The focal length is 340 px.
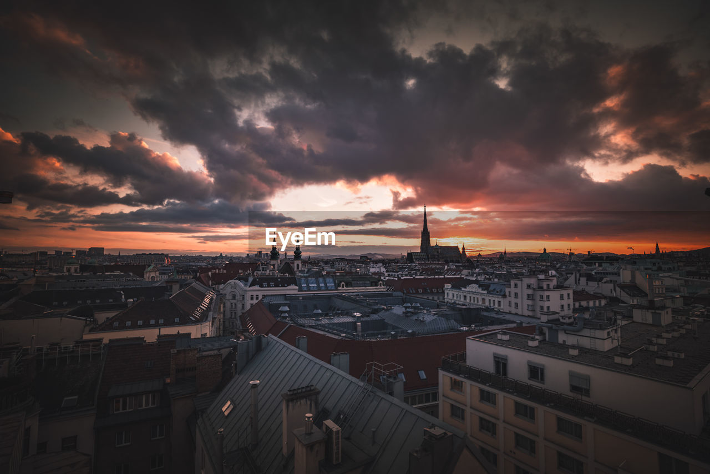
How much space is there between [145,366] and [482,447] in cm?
2467

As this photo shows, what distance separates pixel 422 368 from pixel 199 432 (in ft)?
71.8

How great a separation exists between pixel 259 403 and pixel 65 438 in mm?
13183

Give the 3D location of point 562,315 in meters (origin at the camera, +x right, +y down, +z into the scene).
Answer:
(19.38, 7.34, 31.47)

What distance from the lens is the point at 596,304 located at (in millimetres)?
72812

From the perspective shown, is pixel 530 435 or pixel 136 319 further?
pixel 136 319

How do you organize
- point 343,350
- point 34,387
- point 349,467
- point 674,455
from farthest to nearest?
point 343,350 > point 34,387 > point 674,455 > point 349,467

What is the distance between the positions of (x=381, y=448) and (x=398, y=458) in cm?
95

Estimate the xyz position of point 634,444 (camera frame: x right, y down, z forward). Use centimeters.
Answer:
(1236, 915, 1486)

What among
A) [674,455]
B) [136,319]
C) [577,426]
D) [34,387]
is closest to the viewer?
[674,455]

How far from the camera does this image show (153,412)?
22.5 metres

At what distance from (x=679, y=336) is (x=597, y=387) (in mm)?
12507

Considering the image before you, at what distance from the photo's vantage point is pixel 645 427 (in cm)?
1529

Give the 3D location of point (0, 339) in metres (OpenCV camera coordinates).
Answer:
(-46.26, 13.44, 43.94)

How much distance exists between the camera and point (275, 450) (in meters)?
13.9

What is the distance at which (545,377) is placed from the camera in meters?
21.4

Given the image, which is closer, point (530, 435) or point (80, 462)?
point (80, 462)

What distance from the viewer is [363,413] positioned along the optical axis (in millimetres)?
13227

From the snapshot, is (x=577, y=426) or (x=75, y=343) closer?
(x=577, y=426)

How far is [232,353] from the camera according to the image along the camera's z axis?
28.3 metres

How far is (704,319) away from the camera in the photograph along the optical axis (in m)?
31.6

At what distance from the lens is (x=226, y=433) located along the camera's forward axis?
56.2ft

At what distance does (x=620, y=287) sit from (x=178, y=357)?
9358 cm
